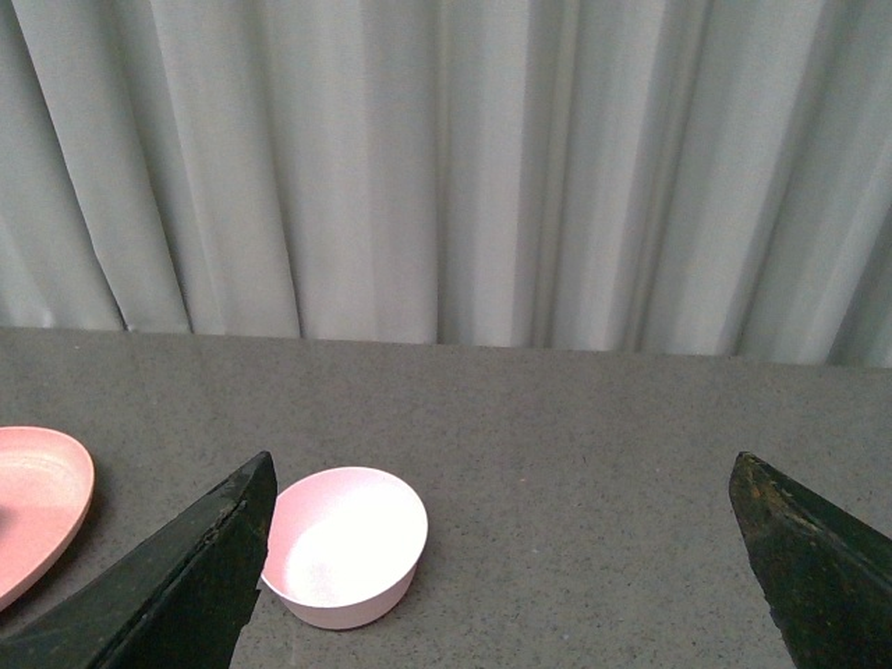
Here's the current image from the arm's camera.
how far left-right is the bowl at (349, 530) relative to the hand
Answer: 87 mm left
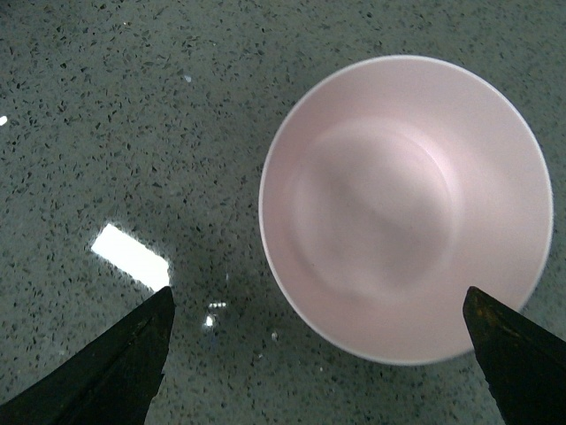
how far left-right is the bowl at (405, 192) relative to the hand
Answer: 53 mm right
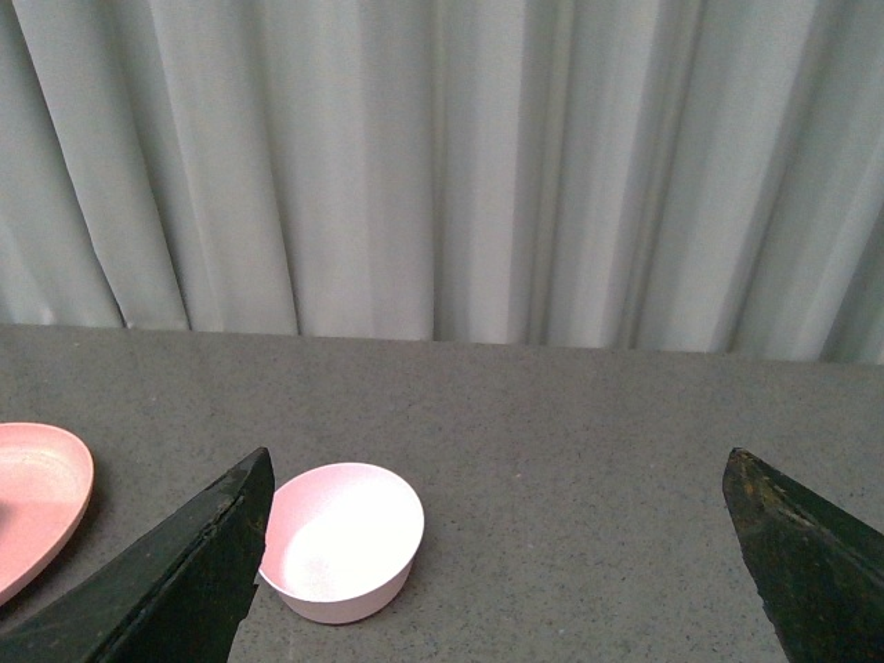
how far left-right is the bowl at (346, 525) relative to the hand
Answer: 87 mm left
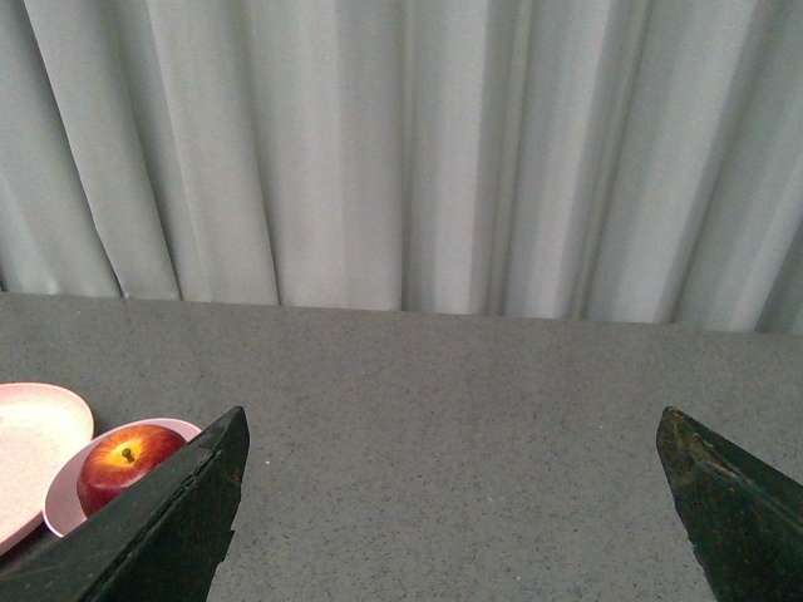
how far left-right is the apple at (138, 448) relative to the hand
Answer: 197 mm left
